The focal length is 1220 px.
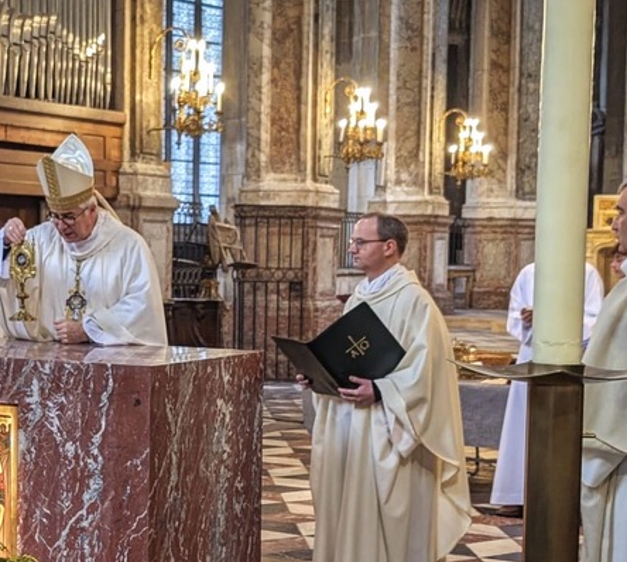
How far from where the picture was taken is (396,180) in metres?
17.6

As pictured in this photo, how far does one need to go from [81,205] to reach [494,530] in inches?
136

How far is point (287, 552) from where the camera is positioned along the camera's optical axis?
6.40m

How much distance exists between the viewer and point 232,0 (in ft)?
48.8

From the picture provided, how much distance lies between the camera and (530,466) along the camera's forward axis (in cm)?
143

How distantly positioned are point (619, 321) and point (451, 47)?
1019 inches

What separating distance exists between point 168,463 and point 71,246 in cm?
149

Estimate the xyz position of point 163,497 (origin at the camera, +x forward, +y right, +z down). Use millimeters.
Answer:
(3894, -483, 696)

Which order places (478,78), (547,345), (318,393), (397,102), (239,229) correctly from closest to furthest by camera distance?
1. (547,345)
2. (318,393)
3. (239,229)
4. (397,102)
5. (478,78)

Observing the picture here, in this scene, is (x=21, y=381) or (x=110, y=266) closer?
(x=21, y=381)

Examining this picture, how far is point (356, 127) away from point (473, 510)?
776cm

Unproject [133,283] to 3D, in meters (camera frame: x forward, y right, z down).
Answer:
(5.06, -0.75, 0.01)

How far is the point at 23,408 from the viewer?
3.93 m

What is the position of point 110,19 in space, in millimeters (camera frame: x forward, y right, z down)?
(11342, -1864, -2404)

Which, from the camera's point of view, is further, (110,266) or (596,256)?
(596,256)

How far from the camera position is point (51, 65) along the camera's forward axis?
10570 mm

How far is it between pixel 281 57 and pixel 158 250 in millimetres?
3835

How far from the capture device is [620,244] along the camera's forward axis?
12.3ft

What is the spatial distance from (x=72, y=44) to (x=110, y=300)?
20.4 ft

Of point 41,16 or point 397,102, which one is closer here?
point 41,16

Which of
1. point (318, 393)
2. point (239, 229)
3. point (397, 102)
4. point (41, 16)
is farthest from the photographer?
point (397, 102)

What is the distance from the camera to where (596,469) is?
3.70 m

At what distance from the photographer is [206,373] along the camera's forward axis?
4151mm
